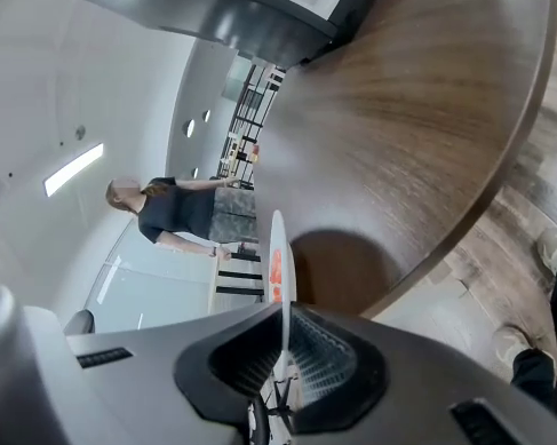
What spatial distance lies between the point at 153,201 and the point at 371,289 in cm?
121.8

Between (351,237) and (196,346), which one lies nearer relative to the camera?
(196,346)

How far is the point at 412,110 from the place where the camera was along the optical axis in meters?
0.086

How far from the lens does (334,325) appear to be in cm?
7.5

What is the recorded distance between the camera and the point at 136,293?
77.79 inches

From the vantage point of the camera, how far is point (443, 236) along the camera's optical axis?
64 millimetres

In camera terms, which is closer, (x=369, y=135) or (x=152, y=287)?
(x=369, y=135)

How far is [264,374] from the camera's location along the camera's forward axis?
0.270 feet

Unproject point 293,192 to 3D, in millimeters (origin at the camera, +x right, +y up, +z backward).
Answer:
(21, 43, -248)

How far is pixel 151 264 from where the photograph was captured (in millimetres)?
2385

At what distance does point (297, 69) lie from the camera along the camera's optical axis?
420mm

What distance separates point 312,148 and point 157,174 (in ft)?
14.504

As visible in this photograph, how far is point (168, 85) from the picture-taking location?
7.972 ft

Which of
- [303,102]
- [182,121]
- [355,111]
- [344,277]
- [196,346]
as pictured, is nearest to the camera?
[196,346]

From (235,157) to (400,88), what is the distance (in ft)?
9.602

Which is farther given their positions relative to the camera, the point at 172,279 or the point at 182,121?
the point at 182,121

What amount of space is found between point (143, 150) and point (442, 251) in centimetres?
449.6

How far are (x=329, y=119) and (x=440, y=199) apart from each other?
170 millimetres

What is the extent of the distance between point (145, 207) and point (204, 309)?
5.966ft

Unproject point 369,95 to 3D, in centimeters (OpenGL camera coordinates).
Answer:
(8.5, 12.1, -12.8)

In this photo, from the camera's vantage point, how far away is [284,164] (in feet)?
1.038

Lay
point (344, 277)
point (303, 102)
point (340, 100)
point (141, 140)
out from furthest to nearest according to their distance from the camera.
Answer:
1. point (141, 140)
2. point (303, 102)
3. point (340, 100)
4. point (344, 277)

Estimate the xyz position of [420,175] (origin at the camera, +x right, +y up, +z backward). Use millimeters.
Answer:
(82, 27, -80)
